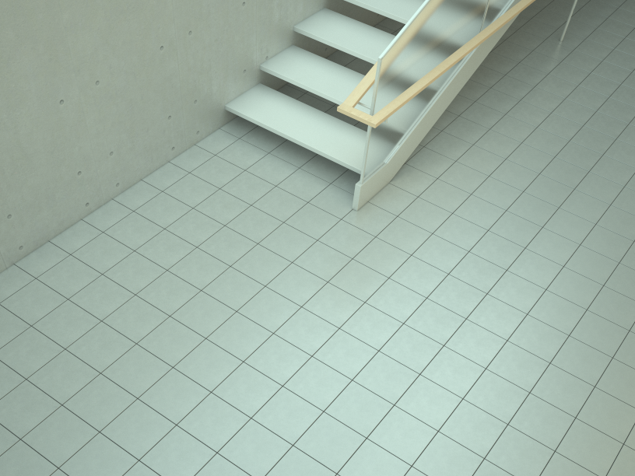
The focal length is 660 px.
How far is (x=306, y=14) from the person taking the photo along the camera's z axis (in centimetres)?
680

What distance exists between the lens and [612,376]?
4422mm

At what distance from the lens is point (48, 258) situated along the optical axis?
4893mm

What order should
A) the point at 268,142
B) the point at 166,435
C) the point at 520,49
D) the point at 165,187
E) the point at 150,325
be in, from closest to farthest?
the point at 166,435 → the point at 150,325 → the point at 165,187 → the point at 268,142 → the point at 520,49

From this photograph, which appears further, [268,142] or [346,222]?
[268,142]

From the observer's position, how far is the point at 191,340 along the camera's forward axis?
4389mm

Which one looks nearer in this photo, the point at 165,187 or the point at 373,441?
the point at 373,441

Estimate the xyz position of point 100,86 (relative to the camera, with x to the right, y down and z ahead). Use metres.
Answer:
(-1.49, -0.99, 5.00)

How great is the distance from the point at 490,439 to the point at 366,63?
449 cm

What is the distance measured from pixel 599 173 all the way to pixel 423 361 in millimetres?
2834

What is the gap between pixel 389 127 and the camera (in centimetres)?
546

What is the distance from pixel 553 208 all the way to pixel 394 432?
8.94 feet

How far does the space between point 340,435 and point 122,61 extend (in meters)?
3.02

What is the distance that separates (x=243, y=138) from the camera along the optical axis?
622 cm

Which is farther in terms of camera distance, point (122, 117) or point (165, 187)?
point (165, 187)

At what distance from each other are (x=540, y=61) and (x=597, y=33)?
102 cm

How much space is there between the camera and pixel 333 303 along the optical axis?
4.75m

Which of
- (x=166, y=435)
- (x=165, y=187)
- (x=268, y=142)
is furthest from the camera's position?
(x=268, y=142)

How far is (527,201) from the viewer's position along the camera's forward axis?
583 centimetres

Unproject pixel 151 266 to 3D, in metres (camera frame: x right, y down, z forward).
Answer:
(-1.20, 0.20, 4.91)

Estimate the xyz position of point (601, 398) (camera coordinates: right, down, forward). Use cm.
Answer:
(186, 102, 426)

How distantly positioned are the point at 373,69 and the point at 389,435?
263 centimetres

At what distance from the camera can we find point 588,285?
5099 mm
